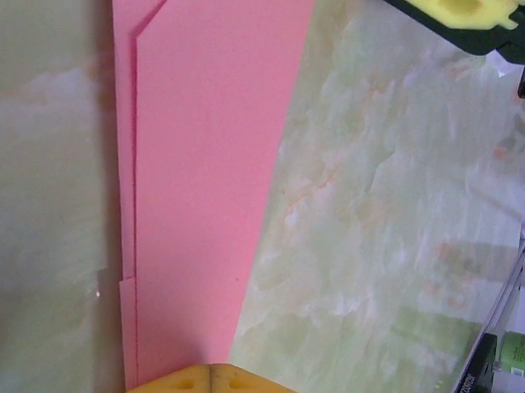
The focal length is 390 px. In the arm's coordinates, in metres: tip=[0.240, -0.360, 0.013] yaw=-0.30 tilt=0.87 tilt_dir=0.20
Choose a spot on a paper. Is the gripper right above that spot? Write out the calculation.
Paper: at (209, 67)
Spot straight below the gripper: (210, 360)
Error right in the image ≈ -0.006 m
Error up in the image ≈ 0.065 m
Image right, in the arm's axes = (cos(yaw), sin(yaw)) = (cos(-0.30), sin(-0.30)) = (0.955, -0.296)
Image up, in the arm's axes = (-sin(yaw), cos(yaw)) = (0.296, 0.955)
Move = error right × image right + error up × image up = -0.006 × (0.955, -0.296) + 0.065 × (0.296, 0.955) = (0.014, 0.064) m
New position = tip + move = (0.240, -0.360) + (0.014, 0.064) = (0.254, -0.296) m
Length of the move = √(0.014² + 0.064²) = 0.066 m
Lined up (within 0.02 m)? 0.066 ≥ 0.02, so no
